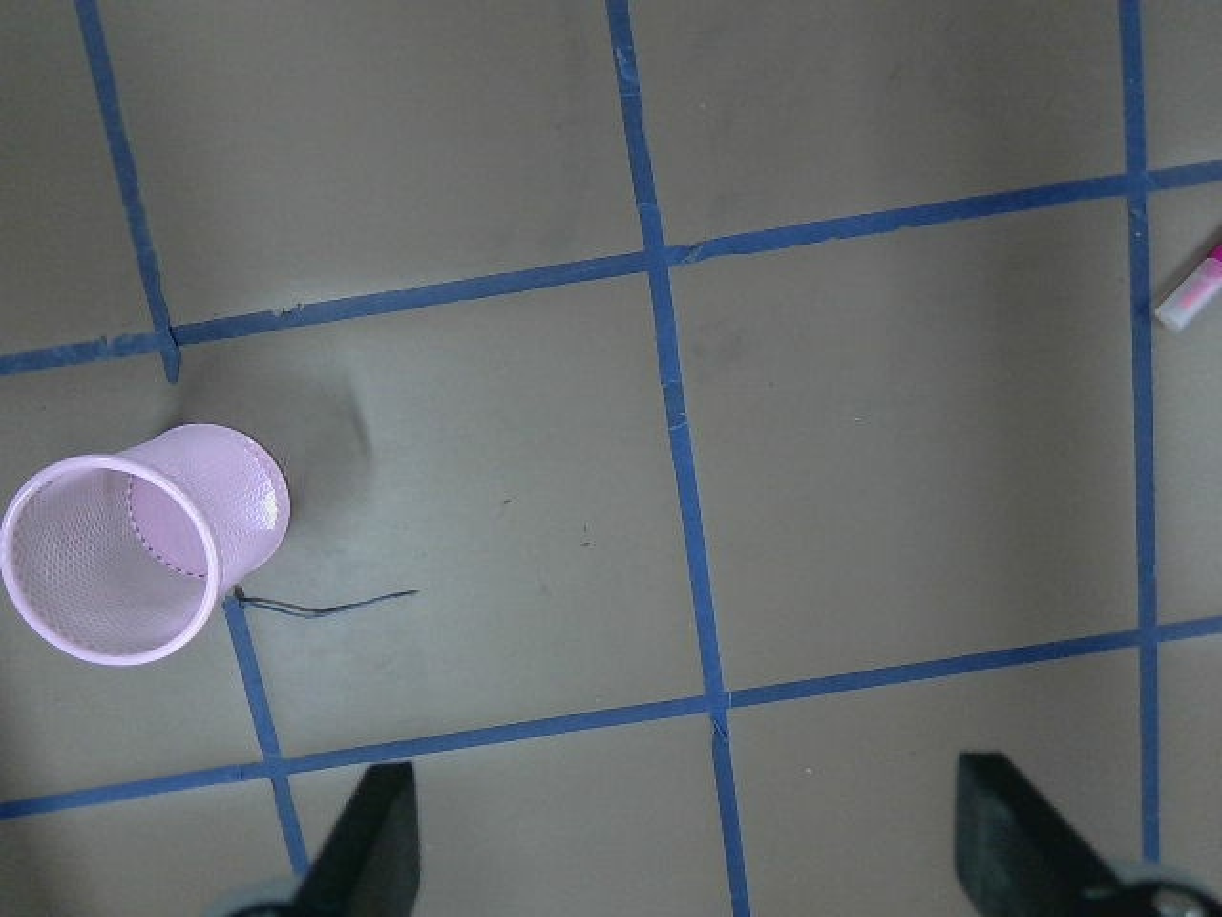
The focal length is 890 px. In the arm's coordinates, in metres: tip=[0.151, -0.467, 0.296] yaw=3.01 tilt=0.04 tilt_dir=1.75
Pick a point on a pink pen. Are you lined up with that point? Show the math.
Pink pen: pixel (1173, 314)
Going straight down, the gripper lands at: (632, 484)
Gap right in the image ≈ 0.271 m
Gap up in the image ≈ 0.082 m
Image right, in the arm's axes = (cos(yaw), sin(yaw)) = (cos(3.01), sin(3.01)) = (-0.991, 0.131)
Image up, in the arm's axes = (-sin(yaw), cos(yaw)) = (-0.131, -0.991)
Move = gap right × image right + gap up × image up = 0.271 × (-0.991, 0.131) + 0.082 × (-0.131, -0.991) = (-0.279, -0.046) m
Goal = tip + move = (0.151, -0.467) + (-0.279, -0.046) = (-0.128, -0.513) m
Distance to move = √((-0.279)² + (-0.046)²) = 0.283 m
Lined up (within 0.02 m)? 0.283 ≥ 0.02, so no
